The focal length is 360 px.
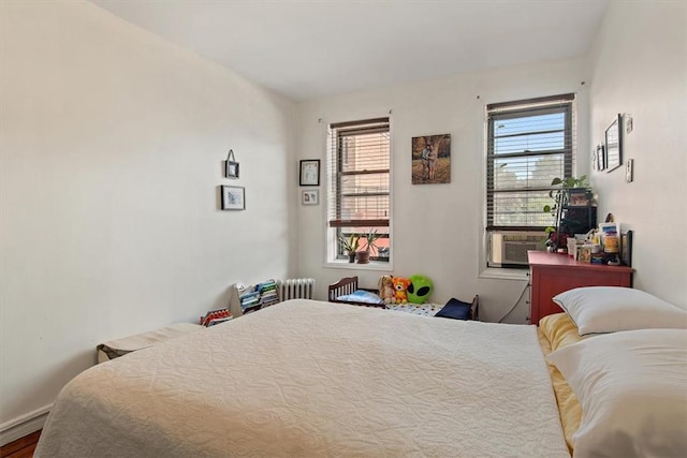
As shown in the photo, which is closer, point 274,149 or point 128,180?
point 128,180

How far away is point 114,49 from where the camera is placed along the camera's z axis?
2516mm

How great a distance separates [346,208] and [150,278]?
2.26 metres

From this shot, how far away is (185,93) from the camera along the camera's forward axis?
3.03 m

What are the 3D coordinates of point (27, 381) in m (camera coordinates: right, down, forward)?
(-1.85, 0.89, 2.10)

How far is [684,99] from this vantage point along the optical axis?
1.29 metres

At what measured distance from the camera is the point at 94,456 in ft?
3.76

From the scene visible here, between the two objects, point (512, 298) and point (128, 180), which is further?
point (512, 298)

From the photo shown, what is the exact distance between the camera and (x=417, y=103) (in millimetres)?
3789

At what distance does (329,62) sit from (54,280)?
107 inches

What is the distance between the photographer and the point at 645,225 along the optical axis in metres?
1.72

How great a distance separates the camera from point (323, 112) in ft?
14.0

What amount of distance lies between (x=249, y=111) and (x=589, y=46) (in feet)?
10.3

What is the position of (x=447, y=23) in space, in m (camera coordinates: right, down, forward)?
(0.76, -1.52, 2.64)

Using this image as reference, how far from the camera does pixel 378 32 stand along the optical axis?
2777 mm

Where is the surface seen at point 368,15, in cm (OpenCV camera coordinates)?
(18, -152, 254)

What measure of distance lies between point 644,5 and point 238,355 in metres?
2.46

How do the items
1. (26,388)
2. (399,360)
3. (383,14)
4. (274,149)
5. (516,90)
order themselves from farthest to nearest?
(274,149) → (516,90) → (383,14) → (26,388) → (399,360)

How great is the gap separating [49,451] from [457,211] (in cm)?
335

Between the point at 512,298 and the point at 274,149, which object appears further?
the point at 274,149

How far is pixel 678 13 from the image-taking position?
4.36 feet

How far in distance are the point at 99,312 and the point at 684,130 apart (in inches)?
128

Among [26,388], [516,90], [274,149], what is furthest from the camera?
[274,149]
